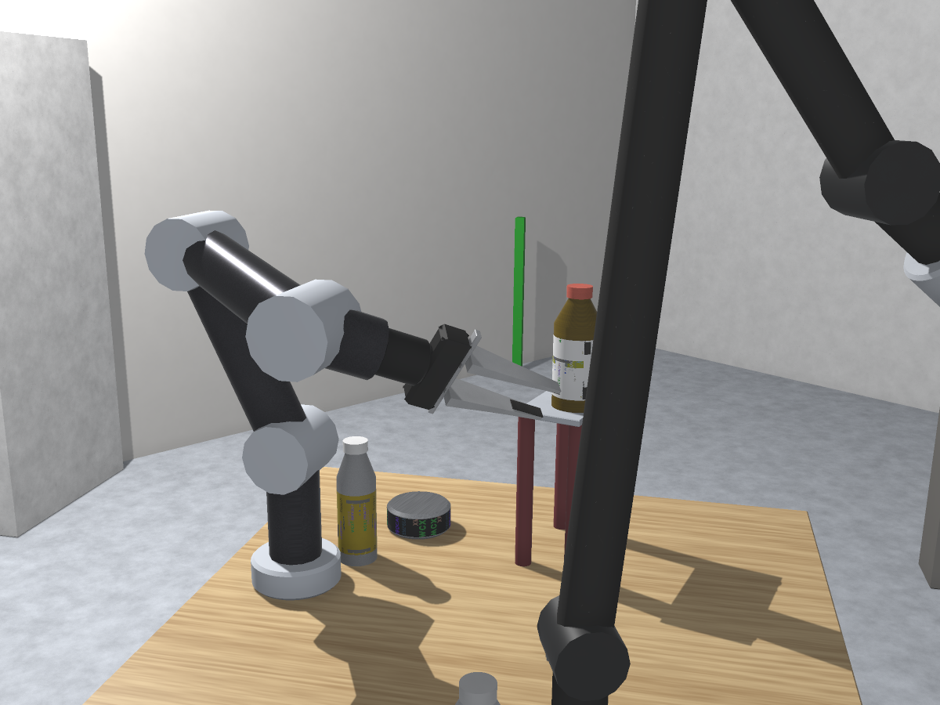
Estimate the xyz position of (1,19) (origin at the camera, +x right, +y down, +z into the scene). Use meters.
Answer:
(-1.331, -0.946, 2.760)

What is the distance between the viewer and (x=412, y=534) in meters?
1.25

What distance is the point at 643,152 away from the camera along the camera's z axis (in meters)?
0.64

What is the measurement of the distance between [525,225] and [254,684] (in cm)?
343.3

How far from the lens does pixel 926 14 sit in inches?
143.74

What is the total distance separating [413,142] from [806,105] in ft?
10.79

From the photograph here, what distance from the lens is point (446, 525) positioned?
1276mm

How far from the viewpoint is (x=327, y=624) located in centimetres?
105.3

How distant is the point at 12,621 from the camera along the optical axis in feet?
7.42

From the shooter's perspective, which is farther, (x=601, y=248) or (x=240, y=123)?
(x=601, y=248)

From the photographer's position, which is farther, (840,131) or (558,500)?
(558,500)

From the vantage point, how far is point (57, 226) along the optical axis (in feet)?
9.11

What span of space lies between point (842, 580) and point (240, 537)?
5.297 ft

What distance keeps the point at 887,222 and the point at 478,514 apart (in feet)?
2.59

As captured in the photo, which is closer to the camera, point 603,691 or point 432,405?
point 603,691

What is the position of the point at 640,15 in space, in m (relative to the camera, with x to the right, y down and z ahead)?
(0.111, -0.220, 0.632)

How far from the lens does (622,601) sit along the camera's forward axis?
1107mm
